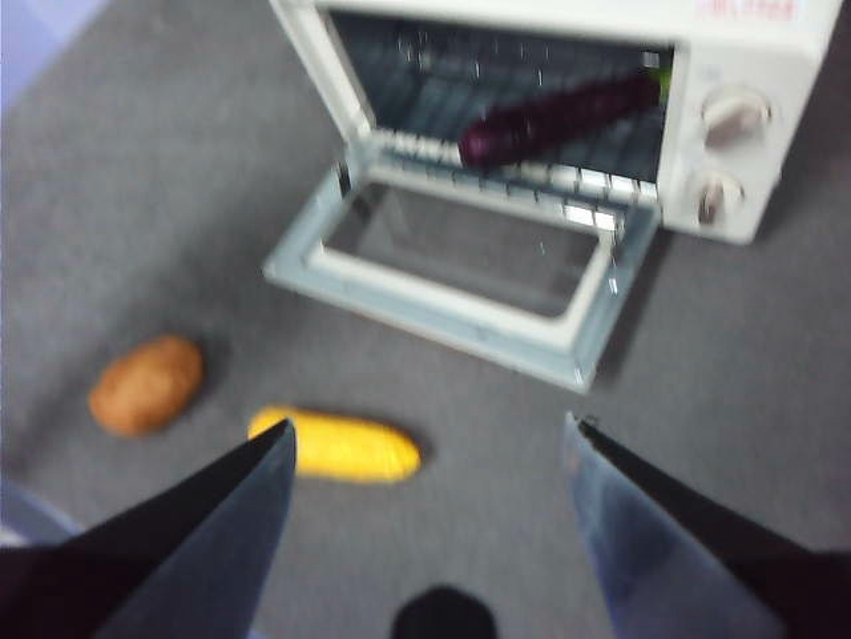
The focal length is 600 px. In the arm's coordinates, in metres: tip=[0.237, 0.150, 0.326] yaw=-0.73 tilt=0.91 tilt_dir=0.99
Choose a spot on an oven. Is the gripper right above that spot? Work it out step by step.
Oven: pixel (745, 80)
Spot straight below the gripper: (517, 591)
Offset right in the picture ≈ 0.148 m
Offset up in the picture ≈ 0.234 m
Picture right, in the arm's axes = (cos(yaw), sin(yaw)) = (cos(-0.73), sin(-0.73)) = (0.745, -0.667)
Picture up, in the arm's axes = (-sin(yaw), cos(yaw)) = (0.667, 0.745)
Move = offset right · picture right + offset up · picture up = 0.148 · (0.745, -0.667) + 0.234 · (0.667, 0.745) = (0.266, 0.076) m
Target = tip + move = (0.237, 0.150) + (0.266, 0.076) = (0.503, 0.226) m
Length of the move = √(0.266² + 0.076²) = 0.277 m
Lined up (within 0.02 m)? 0.277 ≥ 0.02, so no
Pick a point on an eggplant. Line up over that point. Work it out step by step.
Eggplant: pixel (559, 119)
Spot straight below the gripper: (517, 591)
Offset right in the picture ≈ 0.054 m
Offset up in the picture ≈ 0.297 m
Picture right, in the arm's axes = (cos(yaw), sin(yaw)) = (cos(-0.73), sin(-0.73)) = (0.745, -0.667)
Picture up, in the arm's axes = (-sin(yaw), cos(yaw)) = (0.667, 0.745)
Move = offset right · picture right + offset up · picture up = 0.054 · (0.745, -0.667) + 0.297 · (0.667, 0.745) = (0.238, 0.185) m
Target = tip + move = (0.237, 0.150) + (0.238, 0.185) = (0.475, 0.335) m
Length of the move = √(0.238² + 0.185²) = 0.301 m
Lined up before the move (within 0.02 m)? 0.301 ≥ 0.02, so no
